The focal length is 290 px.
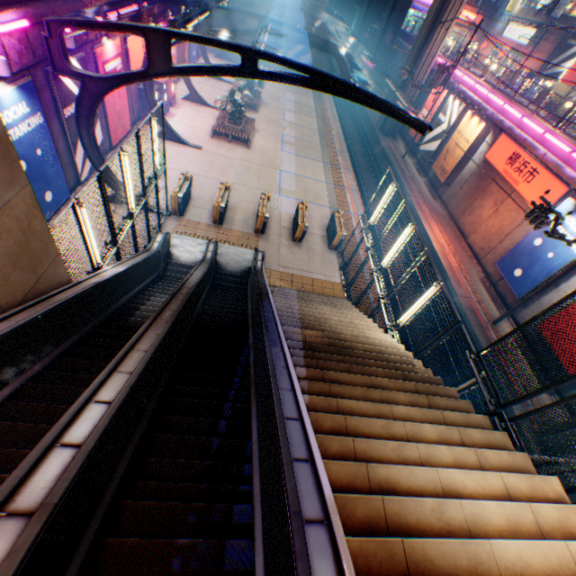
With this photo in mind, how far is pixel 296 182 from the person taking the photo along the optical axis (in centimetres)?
1895

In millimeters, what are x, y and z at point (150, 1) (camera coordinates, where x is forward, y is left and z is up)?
(13305, 6341, 13242)

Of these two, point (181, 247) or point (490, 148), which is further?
point (490, 148)

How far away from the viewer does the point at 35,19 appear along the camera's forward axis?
8.93m

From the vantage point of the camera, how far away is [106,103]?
13930 mm

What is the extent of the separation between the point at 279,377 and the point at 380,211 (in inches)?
386

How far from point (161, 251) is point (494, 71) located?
50.1m

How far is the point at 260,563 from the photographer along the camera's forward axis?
8.33ft

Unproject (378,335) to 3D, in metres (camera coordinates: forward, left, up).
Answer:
(9.03, -2.84, -1.48)

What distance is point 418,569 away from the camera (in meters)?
2.71

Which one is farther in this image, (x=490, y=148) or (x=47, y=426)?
(x=490, y=148)

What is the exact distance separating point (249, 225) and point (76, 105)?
7.88 m

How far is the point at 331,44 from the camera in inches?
565

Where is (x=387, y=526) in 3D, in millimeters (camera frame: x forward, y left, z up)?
(3064, -1058, -2533)

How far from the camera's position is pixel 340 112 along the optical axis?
3534 cm

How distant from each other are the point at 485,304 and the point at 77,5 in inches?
884

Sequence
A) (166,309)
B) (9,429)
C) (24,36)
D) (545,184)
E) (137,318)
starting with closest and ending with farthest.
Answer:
1. (9,429)
2. (166,309)
3. (137,318)
4. (24,36)
5. (545,184)

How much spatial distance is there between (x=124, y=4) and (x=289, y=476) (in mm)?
18284

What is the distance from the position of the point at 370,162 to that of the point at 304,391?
2772 centimetres

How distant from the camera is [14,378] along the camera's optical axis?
4.17 m

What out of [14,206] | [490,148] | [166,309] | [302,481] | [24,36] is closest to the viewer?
[302,481]

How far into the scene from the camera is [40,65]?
31.8 feet
